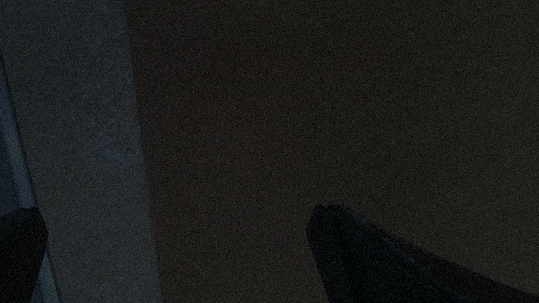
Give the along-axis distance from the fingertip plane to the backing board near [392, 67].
12.3cm in the pointing direction.
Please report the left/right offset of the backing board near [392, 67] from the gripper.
Just about 11.2cm to the right.
